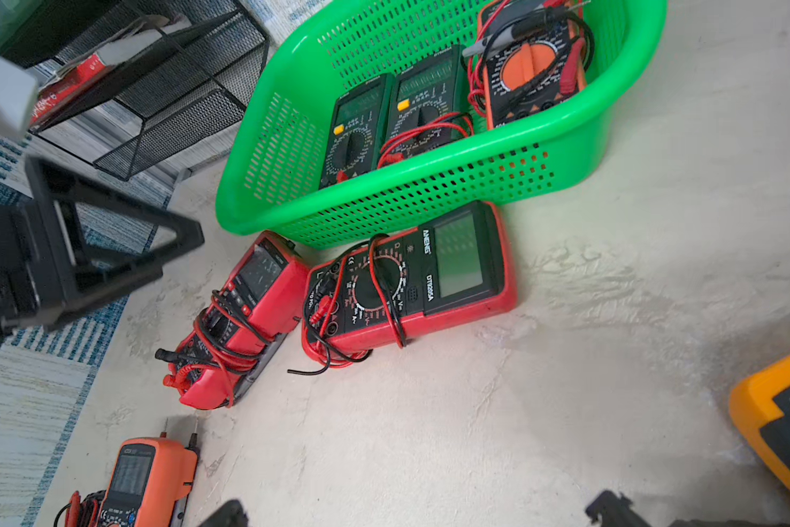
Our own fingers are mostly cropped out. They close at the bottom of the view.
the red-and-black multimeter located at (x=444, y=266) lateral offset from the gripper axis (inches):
right: 0.6
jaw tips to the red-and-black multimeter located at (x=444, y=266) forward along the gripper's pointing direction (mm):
203
